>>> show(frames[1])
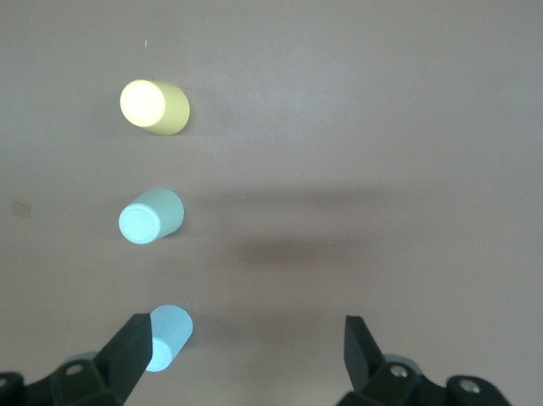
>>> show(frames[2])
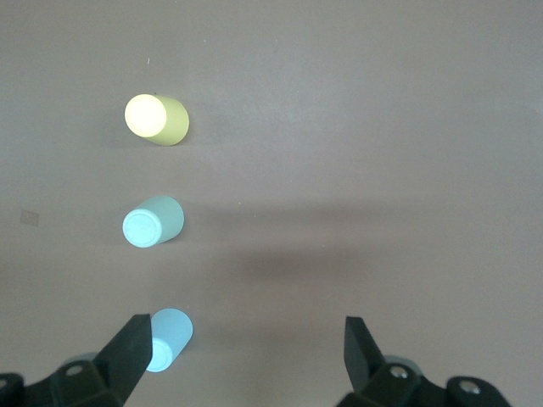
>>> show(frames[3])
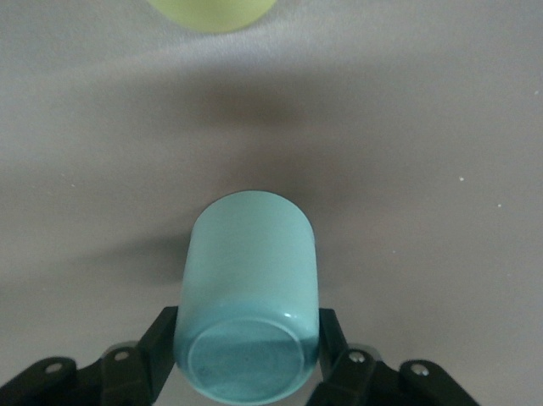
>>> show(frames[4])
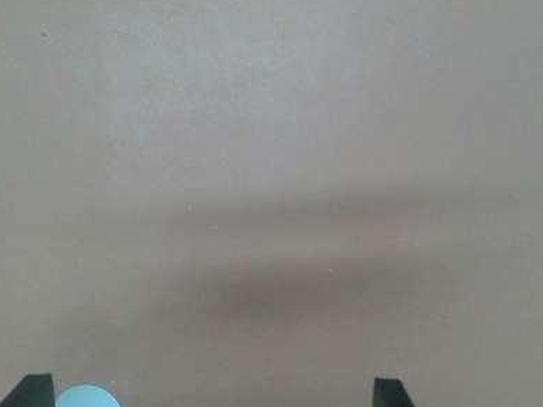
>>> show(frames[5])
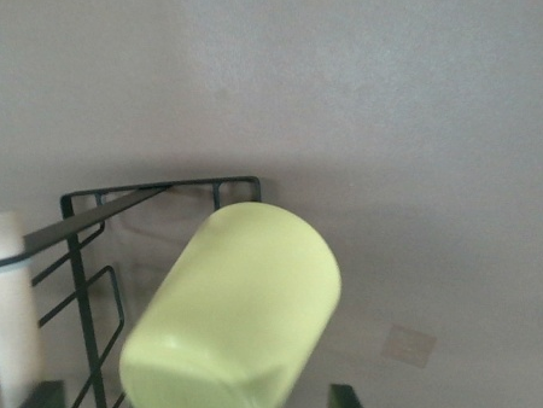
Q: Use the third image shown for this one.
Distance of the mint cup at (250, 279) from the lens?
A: Approximately 5.1 in.
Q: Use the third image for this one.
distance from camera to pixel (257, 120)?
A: 6.7 in from the camera.
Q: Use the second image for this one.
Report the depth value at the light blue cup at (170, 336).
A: Roughly 20.0 in from the viewpoint.
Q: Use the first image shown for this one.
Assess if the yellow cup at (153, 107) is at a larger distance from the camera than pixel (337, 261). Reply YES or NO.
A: NO
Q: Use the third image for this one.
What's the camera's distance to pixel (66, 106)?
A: It's 6.4 in away.
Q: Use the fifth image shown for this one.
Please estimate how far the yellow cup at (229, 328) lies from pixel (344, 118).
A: 6.7 in
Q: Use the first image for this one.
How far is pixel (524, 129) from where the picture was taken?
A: Estimated at 19.0 in.
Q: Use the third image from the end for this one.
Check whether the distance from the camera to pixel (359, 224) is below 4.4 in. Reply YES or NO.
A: NO
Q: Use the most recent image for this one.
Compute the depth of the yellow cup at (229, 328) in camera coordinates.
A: Looks like 6.2 in.
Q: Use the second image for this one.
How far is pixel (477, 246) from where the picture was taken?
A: Looks like 21.4 in.
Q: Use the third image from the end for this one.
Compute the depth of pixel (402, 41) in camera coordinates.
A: Looks like 6.2 in.
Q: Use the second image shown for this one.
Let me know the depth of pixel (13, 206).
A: 21.4 in, roughly.
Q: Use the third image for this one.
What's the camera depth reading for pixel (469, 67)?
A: I'd say 6.4 in.
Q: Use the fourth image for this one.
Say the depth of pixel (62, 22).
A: Depth: 19.9 in.
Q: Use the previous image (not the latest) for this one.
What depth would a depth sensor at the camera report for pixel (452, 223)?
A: It's about 21.3 in away.
